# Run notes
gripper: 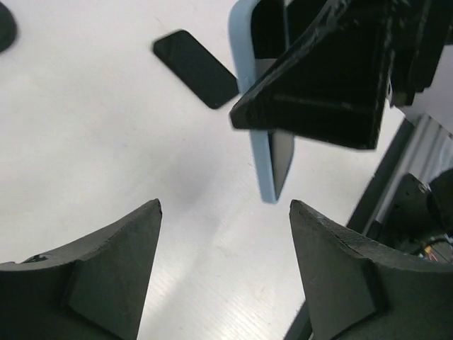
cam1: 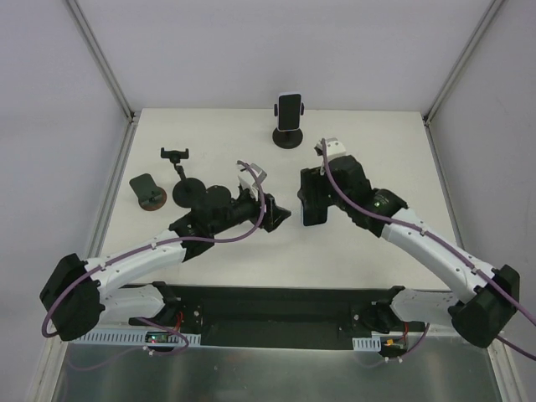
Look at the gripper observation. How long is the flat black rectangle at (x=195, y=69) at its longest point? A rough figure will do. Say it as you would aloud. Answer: Fifteen centimetres.
